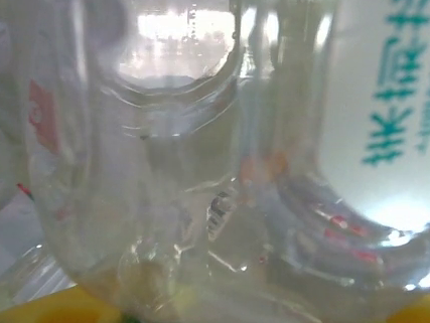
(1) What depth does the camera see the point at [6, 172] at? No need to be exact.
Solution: Roughly 24 cm.
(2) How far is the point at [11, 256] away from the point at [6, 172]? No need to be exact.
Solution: Roughly 6 cm.
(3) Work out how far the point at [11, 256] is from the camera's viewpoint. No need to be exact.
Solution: Roughly 19 cm.
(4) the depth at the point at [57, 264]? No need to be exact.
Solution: Roughly 20 cm.
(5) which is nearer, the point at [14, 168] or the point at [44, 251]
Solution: The point at [44, 251].
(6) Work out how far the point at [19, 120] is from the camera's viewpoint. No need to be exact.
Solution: Roughly 25 cm.
